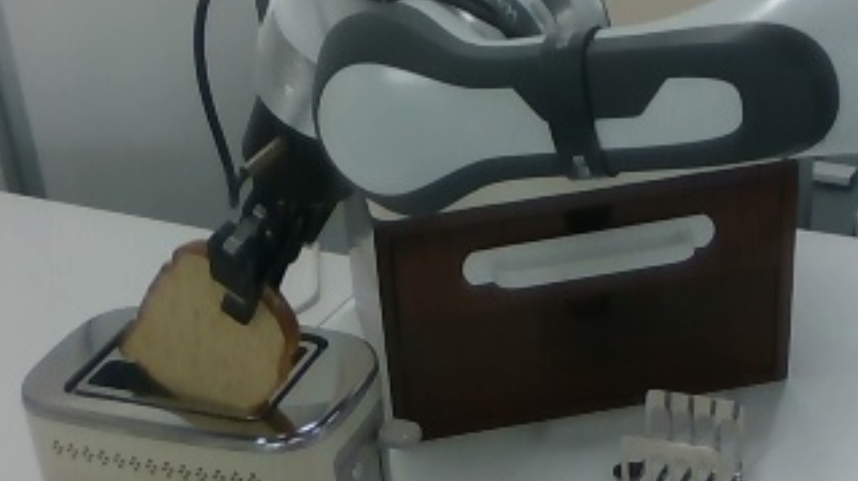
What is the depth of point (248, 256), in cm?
96.9
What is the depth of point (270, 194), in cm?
96.4
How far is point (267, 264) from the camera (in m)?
1.02
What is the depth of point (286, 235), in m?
1.00
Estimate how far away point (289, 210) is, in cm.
98.7
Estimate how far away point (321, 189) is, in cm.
95.8
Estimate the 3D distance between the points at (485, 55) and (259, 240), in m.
0.31
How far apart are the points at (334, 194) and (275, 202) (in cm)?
3.5
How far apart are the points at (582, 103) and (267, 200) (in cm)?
29.6
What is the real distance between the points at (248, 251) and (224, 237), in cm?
1.6
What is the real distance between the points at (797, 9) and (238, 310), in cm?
47.4
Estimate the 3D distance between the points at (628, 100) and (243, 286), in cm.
35.7
